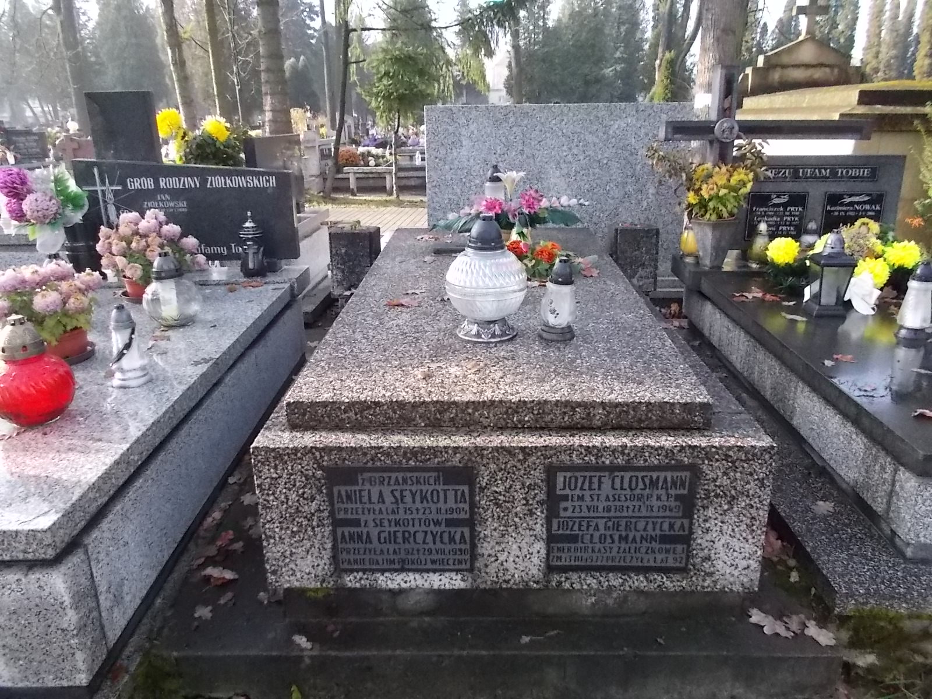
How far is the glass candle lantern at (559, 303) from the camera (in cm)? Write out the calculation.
Edges: (561, 255), (556, 341)
True span ≈ 23.5 cm
Span in the image = sqrt((561 - 556)^2 + (341 - 255)^2) = 86 px
Focal length ≈ 700 px
Distance from the camera = focal length * true span / span in the image = 700 * 23.5 / 86 = 191.3 cm
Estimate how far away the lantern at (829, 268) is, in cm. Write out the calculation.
Edges: (837, 230), (825, 317)
True span ≈ 32.1 cm
Span in the image = sqrt((837 - 825)^2 + (317 - 230)^2) = 88 px
Distance from the camera = focal length * true span / span in the image = 700 * 32.1 / 88 = 255.3 cm
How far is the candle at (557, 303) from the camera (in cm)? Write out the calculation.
Edges: (561, 255), (556, 341)
True span ≈ 23.4 cm
Span in the image = sqrt((561 - 556)^2 + (341 - 255)^2) = 86 px
Distance from the camera = focal length * true span / span in the image = 700 * 23.4 / 86 = 190.5 cm
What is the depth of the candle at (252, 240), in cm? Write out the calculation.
Edges: (248, 211), (254, 277)
True span ≈ 28.1 cm
Span in the image = sqrt((254 - 248)^2 + (277 - 211)^2) = 66 px
Distance from the camera = focal length * true span / span in the image = 700 * 28.1 / 66 = 298.0 cm
